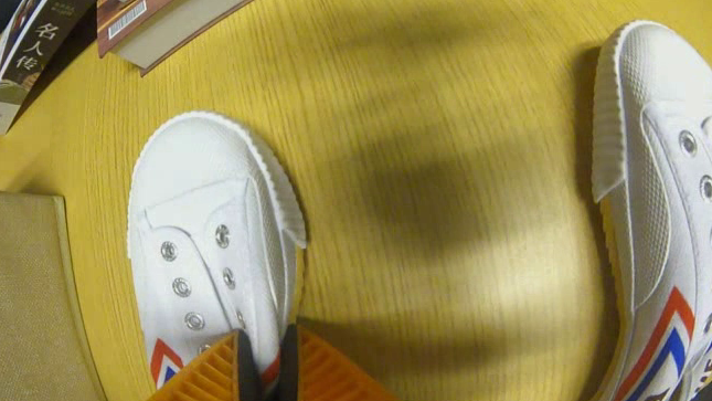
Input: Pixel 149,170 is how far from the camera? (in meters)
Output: 0.154 meters from the camera.
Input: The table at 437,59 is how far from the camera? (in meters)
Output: 0.164 meters from the camera.
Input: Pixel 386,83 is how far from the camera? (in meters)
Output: 0.169 meters from the camera.
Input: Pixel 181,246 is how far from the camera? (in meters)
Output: 0.143 meters from the camera.
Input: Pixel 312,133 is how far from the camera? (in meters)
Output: 0.176 meters from the camera.
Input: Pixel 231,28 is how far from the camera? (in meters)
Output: 0.197 meters from the camera.
